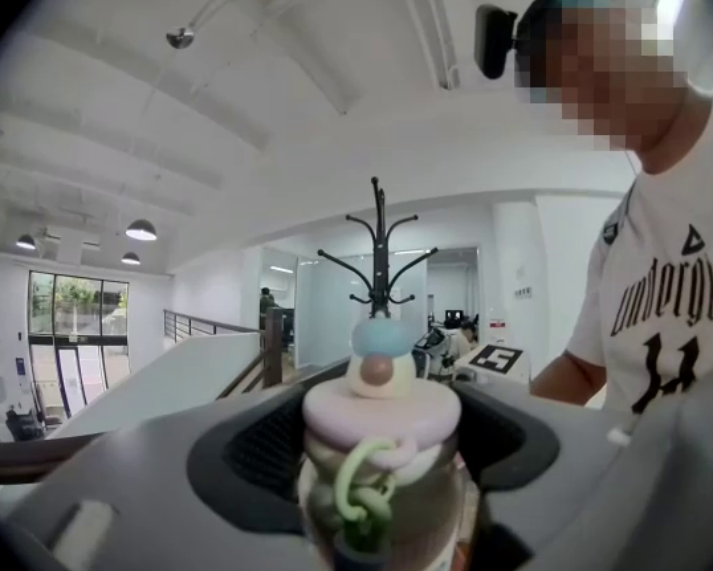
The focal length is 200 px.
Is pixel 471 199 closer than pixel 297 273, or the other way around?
pixel 471 199

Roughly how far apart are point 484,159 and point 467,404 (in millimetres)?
1867

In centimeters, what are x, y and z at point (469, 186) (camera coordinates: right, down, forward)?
(85.2, -77.2, 129.7)

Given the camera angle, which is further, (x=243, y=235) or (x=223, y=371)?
(x=243, y=235)

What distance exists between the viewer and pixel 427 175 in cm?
148.5

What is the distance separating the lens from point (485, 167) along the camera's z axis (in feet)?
4.097

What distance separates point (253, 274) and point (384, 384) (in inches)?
141.94

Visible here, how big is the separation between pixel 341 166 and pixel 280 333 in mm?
2043

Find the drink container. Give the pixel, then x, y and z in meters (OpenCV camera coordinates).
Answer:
(381, 411), at (0.009, 0.047, 0.067)

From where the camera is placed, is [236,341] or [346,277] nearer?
[236,341]

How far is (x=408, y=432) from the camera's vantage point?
0.060m

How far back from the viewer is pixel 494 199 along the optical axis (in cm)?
129.6

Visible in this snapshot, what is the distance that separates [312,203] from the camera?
2.076 metres

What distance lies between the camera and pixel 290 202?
2253 mm

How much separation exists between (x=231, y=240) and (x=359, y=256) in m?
2.329

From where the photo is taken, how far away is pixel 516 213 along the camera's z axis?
1.593 m

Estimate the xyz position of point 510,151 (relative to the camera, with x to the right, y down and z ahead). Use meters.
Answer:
(1.207, -1.092, 1.151)

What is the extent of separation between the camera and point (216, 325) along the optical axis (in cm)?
306.5
